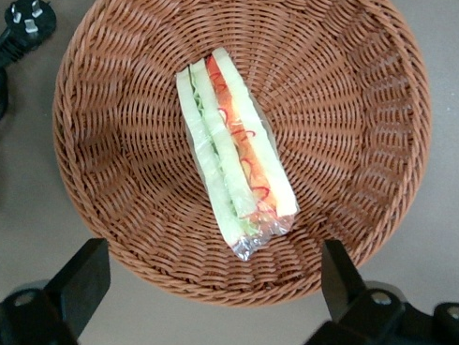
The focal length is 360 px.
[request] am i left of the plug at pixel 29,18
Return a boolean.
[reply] false
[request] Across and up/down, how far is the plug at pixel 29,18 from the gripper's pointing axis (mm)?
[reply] Move the gripper 162 millimetres left and 119 millimetres up.
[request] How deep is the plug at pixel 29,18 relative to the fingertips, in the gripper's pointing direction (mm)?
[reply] Around 152 millimetres forward.
